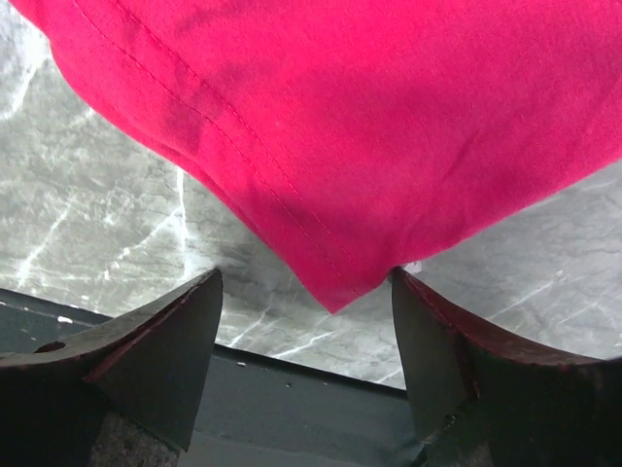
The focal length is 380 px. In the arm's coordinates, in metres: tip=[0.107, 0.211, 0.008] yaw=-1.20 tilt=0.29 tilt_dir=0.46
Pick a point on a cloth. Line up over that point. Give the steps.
Cloth: pixel (367, 131)
Spot straight below the gripper: (305, 279)
Offset right in the image ~ 0.020 m
Offset up in the image ~ 0.059 m
Image right, in the arm's axes = (cos(yaw), sin(yaw)) = (cos(-1.20), sin(-1.20)) = (0.362, -0.932)
Image up, in the arm's axes = (-sin(yaw), cos(yaw)) = (0.932, 0.362)
Move = offset right * image right + offset up * image up = 0.020 * (0.362, -0.932) + 0.059 * (0.932, 0.362) = (0.062, 0.003) m
Goal = tip + move = (0.107, 0.211) + (0.062, 0.003) = (0.169, 0.214) m
Length of the move = sqrt(0.062**2 + 0.003**2) = 0.062 m
Lined up to begin with (within 0.02 m)? 0.062 >= 0.02, so no
